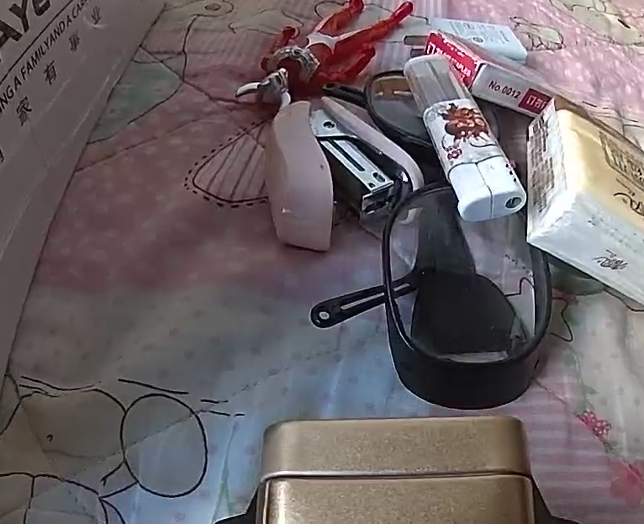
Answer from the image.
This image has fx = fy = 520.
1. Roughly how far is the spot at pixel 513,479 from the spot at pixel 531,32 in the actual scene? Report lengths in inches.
Approximately 11.6in
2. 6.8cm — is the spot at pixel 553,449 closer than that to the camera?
No
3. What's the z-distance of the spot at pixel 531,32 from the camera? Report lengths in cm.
Approximately 28.2cm
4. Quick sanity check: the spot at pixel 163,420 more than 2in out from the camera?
Yes
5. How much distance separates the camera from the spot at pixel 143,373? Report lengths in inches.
Approximately 5.5in
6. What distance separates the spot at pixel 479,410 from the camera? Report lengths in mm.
Approximately 139mm
